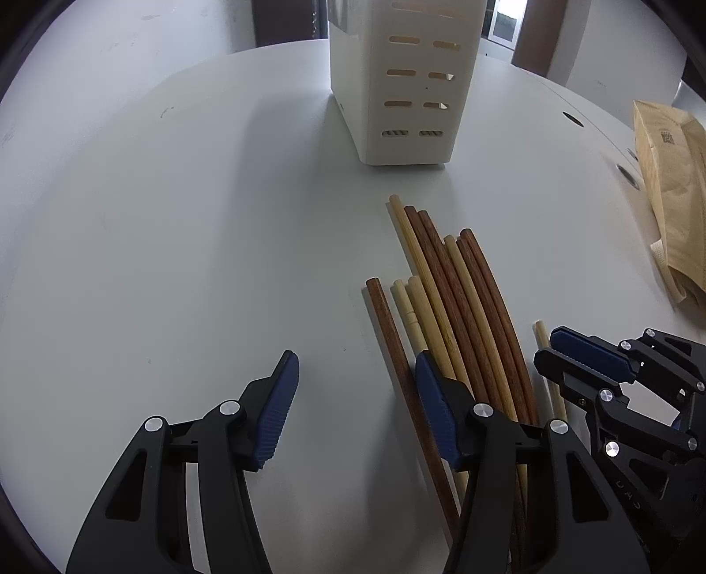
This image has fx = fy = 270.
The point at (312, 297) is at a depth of 135 mm.
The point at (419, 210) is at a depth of 161 mm.
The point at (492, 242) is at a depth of 156 mm.
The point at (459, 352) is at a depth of 119 mm.
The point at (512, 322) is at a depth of 130 mm.
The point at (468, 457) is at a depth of 61 mm.
